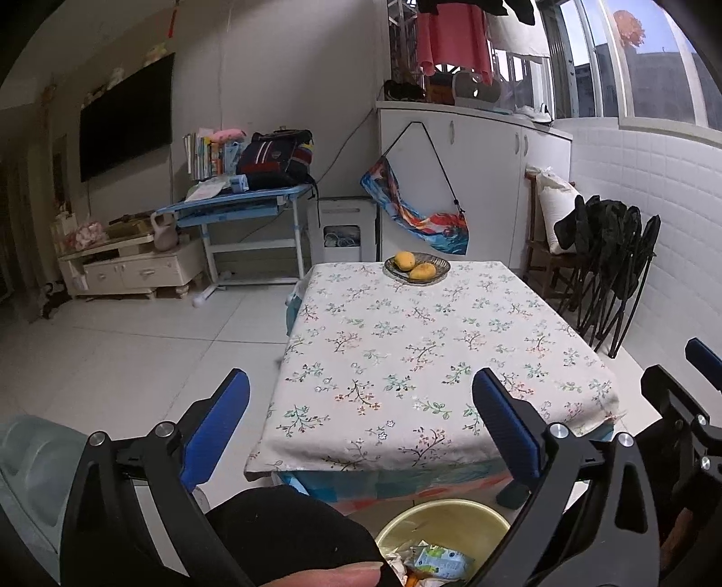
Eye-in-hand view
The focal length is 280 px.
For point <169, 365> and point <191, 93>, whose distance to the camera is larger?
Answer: point <191, 93>
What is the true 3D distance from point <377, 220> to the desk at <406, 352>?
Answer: around 1144 millimetres
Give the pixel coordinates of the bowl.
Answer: <418, 267>
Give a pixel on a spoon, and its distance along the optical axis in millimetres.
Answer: I can't answer that: there isn't a spoon in the photo.
